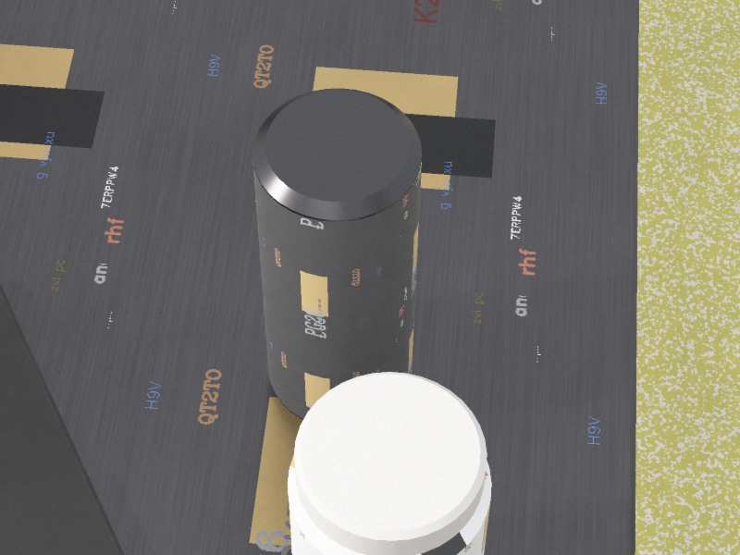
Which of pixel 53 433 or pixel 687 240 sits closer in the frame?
pixel 53 433

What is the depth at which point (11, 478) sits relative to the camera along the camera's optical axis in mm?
645

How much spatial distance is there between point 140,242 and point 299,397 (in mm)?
106

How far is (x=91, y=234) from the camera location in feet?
2.350

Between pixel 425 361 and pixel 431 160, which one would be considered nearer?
pixel 425 361

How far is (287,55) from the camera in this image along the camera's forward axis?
770 mm

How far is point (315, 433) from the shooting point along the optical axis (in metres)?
0.539

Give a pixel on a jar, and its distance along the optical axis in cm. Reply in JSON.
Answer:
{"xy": [389, 472], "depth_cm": 53.2}

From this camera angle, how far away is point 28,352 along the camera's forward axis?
2.215 feet

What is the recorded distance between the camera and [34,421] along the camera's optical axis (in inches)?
25.91

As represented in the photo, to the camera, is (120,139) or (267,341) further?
(120,139)

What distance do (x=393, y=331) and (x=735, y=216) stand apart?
99.2cm

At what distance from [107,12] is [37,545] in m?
0.257

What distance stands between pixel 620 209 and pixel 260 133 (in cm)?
20.0

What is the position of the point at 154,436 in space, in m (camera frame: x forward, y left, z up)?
(0.664, 0.078, -0.058)

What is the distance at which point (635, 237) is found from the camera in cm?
71.8

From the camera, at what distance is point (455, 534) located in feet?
1.753

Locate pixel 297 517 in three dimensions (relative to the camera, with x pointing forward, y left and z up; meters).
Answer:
(0.545, 0.022, -0.071)
